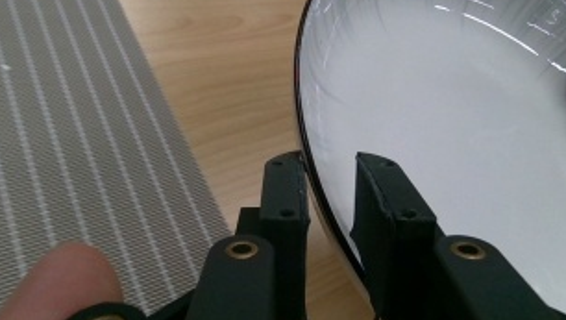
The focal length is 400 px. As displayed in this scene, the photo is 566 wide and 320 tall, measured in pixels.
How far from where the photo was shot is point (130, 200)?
199mm

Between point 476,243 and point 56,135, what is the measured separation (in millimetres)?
203

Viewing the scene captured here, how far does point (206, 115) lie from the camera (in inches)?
9.79

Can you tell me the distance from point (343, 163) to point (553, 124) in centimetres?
11.6

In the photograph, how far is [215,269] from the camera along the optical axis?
0.065 meters

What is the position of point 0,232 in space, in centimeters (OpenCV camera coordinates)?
(-11.9, 3.0, 17.1)

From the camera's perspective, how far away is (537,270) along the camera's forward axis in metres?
0.146

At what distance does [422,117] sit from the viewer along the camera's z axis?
165 mm

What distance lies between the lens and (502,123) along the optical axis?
17.5 centimetres

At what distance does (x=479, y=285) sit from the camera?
0.059 m

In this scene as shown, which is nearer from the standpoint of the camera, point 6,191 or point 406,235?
point 406,235

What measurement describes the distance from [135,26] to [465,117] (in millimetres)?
217

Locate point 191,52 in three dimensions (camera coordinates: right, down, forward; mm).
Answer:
(-62, -73, 276)

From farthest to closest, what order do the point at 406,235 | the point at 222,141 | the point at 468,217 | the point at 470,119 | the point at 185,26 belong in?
the point at 185,26 > the point at 222,141 > the point at 470,119 > the point at 468,217 > the point at 406,235

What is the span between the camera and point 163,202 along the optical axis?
0.204 m

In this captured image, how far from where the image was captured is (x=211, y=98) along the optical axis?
0.846ft

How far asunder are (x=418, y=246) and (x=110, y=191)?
0.166 metres

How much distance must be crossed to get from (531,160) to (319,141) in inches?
4.10

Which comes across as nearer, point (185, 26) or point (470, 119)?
point (470, 119)

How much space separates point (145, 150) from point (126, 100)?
0.036 m

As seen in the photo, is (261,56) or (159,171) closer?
(159,171)

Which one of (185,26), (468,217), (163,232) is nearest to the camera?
(468,217)

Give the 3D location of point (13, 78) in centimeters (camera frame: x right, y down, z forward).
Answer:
(-14.3, -4.3, 21.6)
